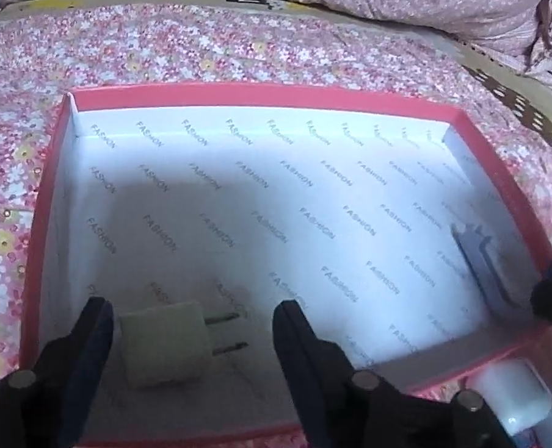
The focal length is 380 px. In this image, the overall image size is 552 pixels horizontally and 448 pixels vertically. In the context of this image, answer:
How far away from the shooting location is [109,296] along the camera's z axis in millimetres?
144

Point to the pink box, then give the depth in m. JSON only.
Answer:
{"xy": [255, 94], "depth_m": 0.215}

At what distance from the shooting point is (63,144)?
16.4 centimetres

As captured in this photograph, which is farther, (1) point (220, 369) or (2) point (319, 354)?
(1) point (220, 369)

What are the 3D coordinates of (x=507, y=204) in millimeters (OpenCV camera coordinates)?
(169, -12, 232)

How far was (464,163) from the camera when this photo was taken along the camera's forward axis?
267mm

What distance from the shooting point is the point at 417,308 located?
183 mm

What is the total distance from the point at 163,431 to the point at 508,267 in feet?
0.69

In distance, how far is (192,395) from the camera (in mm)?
131

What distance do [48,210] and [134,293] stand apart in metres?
0.05

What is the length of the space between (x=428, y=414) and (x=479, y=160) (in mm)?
234

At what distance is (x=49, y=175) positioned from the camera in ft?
0.47

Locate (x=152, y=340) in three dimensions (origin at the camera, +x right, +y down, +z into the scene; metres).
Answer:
(-0.040, 0.039, 0.115)

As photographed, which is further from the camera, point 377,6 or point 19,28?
point 377,6

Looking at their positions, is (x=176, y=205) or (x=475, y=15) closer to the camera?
(x=176, y=205)

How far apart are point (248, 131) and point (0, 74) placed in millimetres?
228

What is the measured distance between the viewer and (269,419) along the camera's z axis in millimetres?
134

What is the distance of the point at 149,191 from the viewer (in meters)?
0.18
